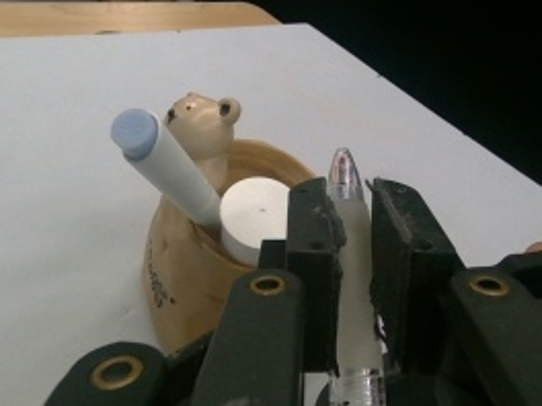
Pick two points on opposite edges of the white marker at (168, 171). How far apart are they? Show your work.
Real size ≈ 1.2 cm
Endpoints: (154, 184), (188, 154)
Size in pixels = sqrt((188 - 154)^2 + (184 - 154)^2) = 45 px
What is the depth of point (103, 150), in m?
0.281
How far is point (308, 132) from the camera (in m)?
0.380
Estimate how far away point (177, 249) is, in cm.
16.0
